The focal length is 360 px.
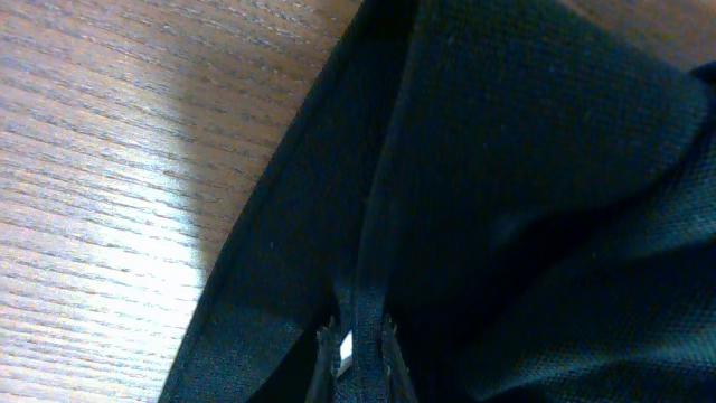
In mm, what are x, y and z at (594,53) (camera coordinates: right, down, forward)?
(46, -30, 72)

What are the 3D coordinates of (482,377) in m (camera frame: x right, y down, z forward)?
(0.032, 0.046, 0.095)

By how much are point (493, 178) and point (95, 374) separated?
0.373 feet

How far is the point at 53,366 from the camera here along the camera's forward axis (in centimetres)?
9.4

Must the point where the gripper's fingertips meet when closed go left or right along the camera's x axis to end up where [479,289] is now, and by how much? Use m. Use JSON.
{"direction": "right", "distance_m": 0.031}

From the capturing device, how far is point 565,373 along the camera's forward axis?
94 millimetres

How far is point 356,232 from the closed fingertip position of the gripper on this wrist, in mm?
29

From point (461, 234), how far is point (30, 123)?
3.73 inches

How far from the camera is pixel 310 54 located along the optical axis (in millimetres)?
74

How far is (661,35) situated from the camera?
0.079m

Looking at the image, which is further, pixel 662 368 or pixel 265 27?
pixel 662 368

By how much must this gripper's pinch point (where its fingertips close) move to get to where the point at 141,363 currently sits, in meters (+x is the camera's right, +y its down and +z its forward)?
(-0.058, 0.009, 0.001)

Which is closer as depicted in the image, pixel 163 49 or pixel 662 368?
pixel 163 49

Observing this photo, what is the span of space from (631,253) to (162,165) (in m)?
0.112

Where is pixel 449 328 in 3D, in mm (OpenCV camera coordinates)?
(23, 33, 96)

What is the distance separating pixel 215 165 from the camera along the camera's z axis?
0.262 ft

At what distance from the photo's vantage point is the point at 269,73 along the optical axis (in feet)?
0.244

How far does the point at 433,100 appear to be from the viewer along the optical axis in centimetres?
7.5

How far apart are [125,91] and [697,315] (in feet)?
0.448

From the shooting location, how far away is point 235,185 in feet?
0.269

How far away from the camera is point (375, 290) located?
89 mm

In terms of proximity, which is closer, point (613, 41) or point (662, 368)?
point (613, 41)

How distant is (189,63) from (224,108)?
1.1cm

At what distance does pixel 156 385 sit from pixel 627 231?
12.9 centimetres
